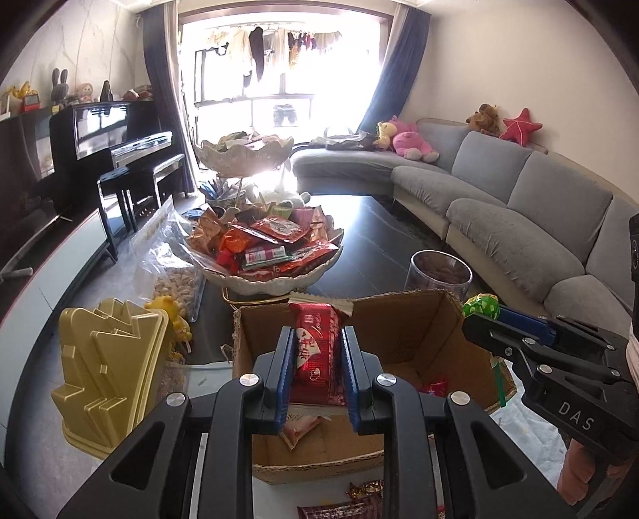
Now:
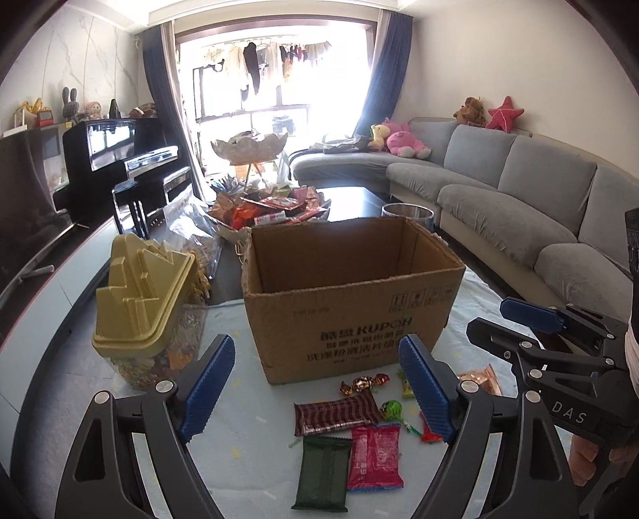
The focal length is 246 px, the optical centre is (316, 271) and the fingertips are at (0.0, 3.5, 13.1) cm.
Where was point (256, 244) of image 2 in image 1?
[247, 327]
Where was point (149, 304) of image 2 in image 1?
[116, 410]
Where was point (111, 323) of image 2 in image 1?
[76, 422]
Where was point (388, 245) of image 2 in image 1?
[419, 322]
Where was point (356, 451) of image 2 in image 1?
out of view
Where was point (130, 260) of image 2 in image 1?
[82, 351]
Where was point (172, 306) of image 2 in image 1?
[146, 396]
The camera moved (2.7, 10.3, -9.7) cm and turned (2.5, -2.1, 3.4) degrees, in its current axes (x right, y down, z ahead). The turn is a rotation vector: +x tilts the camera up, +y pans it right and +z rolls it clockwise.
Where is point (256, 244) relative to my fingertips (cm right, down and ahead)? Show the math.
Same point in image 1: (247, 327)
Lens distortion: small
With the camera's turn undone = (247, 327) rotated by (-2.5, 2.1, -3.4) degrees = (260, 342)
Disparity in y = 342 - 244 = 98 px
Pixels from centre = 342 - 271 = 71 px
Depth = (focal length · move down - pixels from centre · move ahead) / disparity = (246 · 10.3 - 71 · (-9.7)) / 98 = (2533.8 - (-688.7)) / 98 = 3222.5 / 98 = 32.9 cm
Right of the camera ≈ -8.2 cm
Down from the camera ≈ -3.8 cm
Offset = (right, down, depth) - fingertips = (-8.2, -3.8, 32.9) - (0.0, 3.5, 13.1) = (-8.2, -7.3, 19.8) cm
Is that point where the fingertips would close? no
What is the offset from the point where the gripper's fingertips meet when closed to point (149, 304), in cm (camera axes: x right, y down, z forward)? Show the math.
Same point in image 1: (116, 410)
Lens distortion: too large to triangulate
Depth by eye ≈ 23.5 cm
Right of the camera ≈ -19.2 cm
Down from the camera ≈ 3.8 cm
Offset = (right, down, depth) - fingertips = (-19.2, 3.8, 23.5) - (0.0, 3.5, 13.1) = (-19.2, 0.3, 10.4) cm
Is that point where the fingertips would close? no
